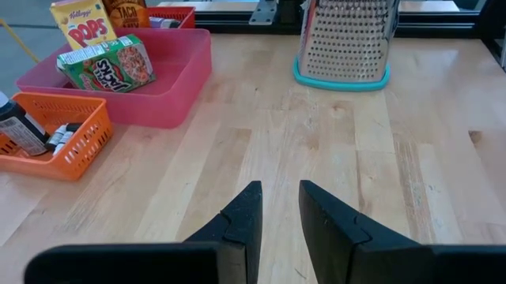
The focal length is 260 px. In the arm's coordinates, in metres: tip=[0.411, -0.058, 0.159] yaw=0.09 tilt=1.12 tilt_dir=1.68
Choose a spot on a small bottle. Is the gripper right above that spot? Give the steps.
Small bottle: at (20, 127)
Where the gripper would land: below the image
Error right in the image ~ -0.316 m
Error up in the image ~ 0.176 m
Image right, in the arm's axes = (cos(yaw), sin(yaw)) = (cos(0.09), sin(0.09)) = (0.996, 0.090)
Image up, in the arm's axes = (-sin(yaw), cos(yaw)) = (-0.090, 0.996)
Move = error right * image right + error up * image up = -0.316 * (0.996, 0.090) + 0.176 * (-0.090, 0.996) = (-0.331, 0.147) m
Goal = tip + move = (0.411, -0.058) + (-0.331, 0.147) = (0.080, 0.089) m
Distance to move = sqrt((-0.331)**2 + 0.147**2) = 0.362 m
Lined up (within 0.02 m)? 0.362 >= 0.02, so no
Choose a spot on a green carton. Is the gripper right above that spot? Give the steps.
Green carton: at (109, 66)
Where the gripper would land: below the image
Error right in the image ~ -0.246 m
Error up in the image ~ 0.301 m
Image right, in the arm's axes = (cos(yaw), sin(yaw)) = (cos(0.09), sin(0.09)) = (0.996, 0.090)
Image up, in the arm's axes = (-sin(yaw), cos(yaw)) = (-0.090, 0.996)
Move = error right * image right + error up * image up = -0.246 * (0.996, 0.090) + 0.301 * (-0.090, 0.996) = (-0.272, 0.278) m
Goal = tip + move = (0.411, -0.058) + (-0.272, 0.278) = (0.139, 0.220) m
Distance to move = sqrt((-0.272)**2 + 0.278**2) = 0.389 m
Lined up (within 0.02 m)? 0.389 >= 0.02, so no
